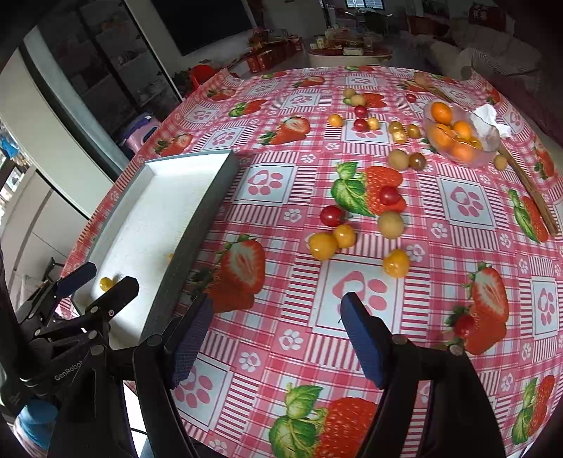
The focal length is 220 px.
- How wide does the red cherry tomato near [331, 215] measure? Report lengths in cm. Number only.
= 2.1
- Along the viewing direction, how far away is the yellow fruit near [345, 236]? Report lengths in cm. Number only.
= 18.1
